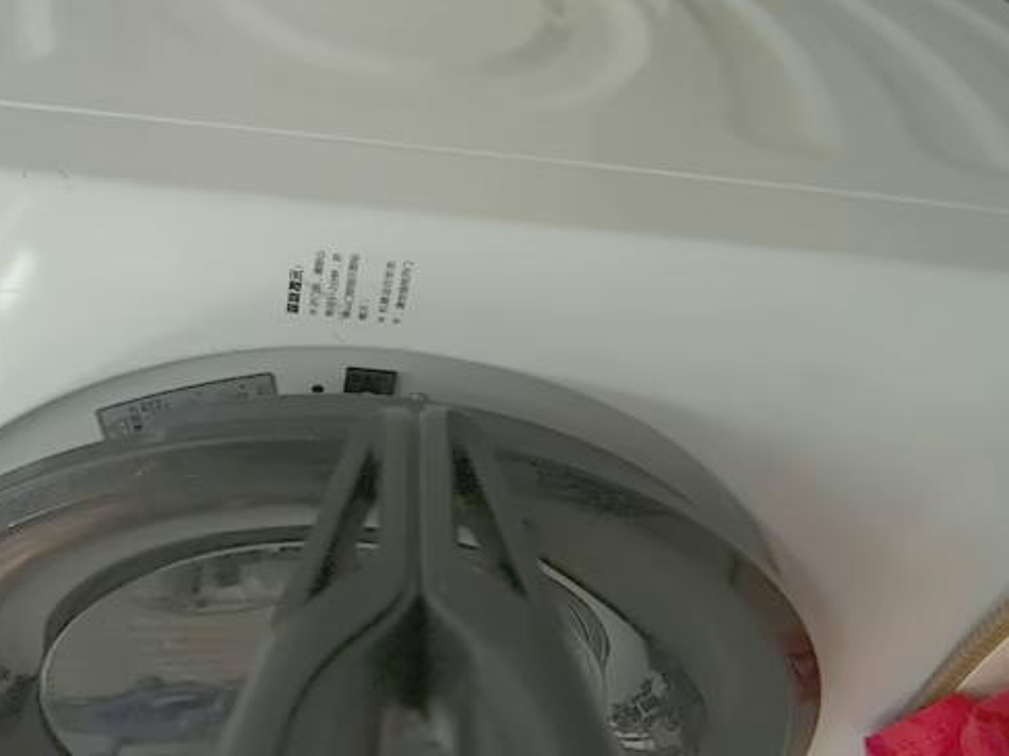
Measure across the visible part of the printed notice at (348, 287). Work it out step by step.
Actual size ≈ 5.1 cm
Edge pixels: (286, 281), (412, 295)
Apparent size = √((412 − 286)² + (295 − 281)²) = 127 px
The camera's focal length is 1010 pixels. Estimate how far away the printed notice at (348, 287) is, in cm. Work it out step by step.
Depth = focal length × actual size / apparent size = 1010 × 5.1 / 127 = 40.6 cm
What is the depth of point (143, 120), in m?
0.42
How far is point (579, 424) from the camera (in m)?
0.44
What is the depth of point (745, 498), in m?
0.48
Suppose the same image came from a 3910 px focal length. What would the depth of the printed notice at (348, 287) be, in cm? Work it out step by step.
Depth = focal length × actual size / apparent size = 3910 × 5.1 / 127 = 157.0 cm
